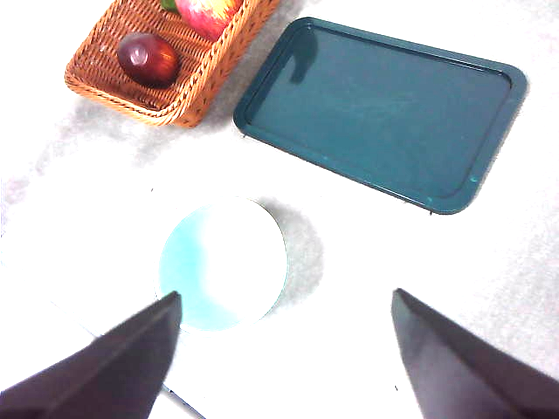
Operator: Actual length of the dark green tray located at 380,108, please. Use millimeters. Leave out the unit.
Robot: 271
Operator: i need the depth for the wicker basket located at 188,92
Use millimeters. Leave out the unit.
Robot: 405
